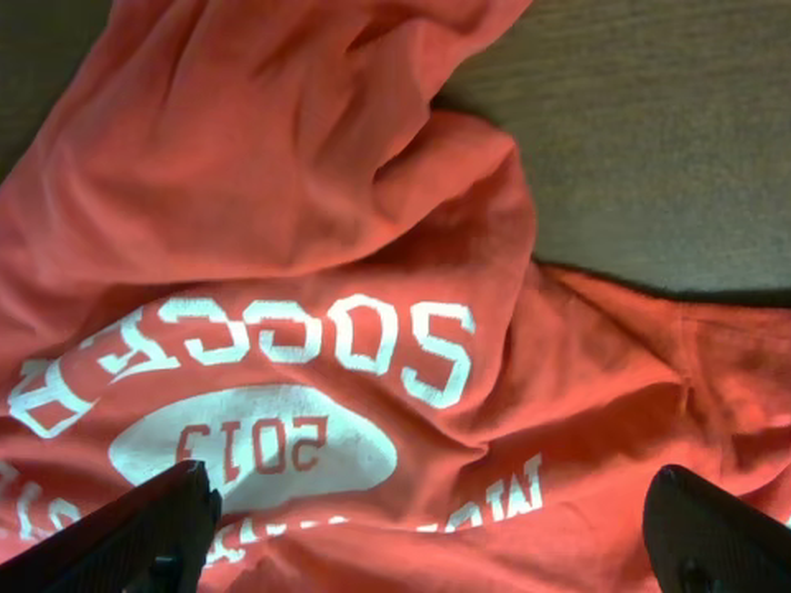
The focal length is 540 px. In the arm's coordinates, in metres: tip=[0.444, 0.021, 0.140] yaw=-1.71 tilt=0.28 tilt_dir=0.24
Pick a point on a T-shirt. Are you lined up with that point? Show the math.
T-shirt: at (256, 298)
Spot straight below the gripper: (462, 325)
Error right in the image ≈ -0.087 m
Error up in the image ≈ 0.010 m
Image right, in the arm's axes = (cos(yaw), sin(yaw)) = (cos(-1.71), sin(-1.71)) = (-0.139, -0.990)
Image up, in the arm's axes = (-sin(yaw), cos(yaw)) = (0.990, -0.139)
Move = error right × image right + error up × image up = -0.087 × (-0.139, -0.990) + 0.010 × (0.990, -0.139) = (0.022, 0.085) m
Goal = tip + move = (0.444, 0.021) + (0.022, 0.085) = (0.466, 0.106) m
Distance to move = √(0.022² + 0.085²) = 0.088 m
Lined up (within 0.02 m)? 0.088 ≥ 0.02, so no
